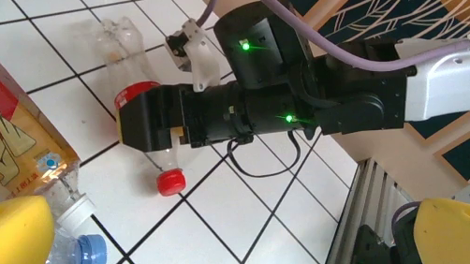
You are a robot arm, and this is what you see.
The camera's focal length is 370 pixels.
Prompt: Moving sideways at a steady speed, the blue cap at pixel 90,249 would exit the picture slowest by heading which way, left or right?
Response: right

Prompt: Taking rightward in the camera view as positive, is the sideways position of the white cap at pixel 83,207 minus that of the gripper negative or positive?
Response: negative

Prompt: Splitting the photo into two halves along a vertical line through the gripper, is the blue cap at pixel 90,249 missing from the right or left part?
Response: right

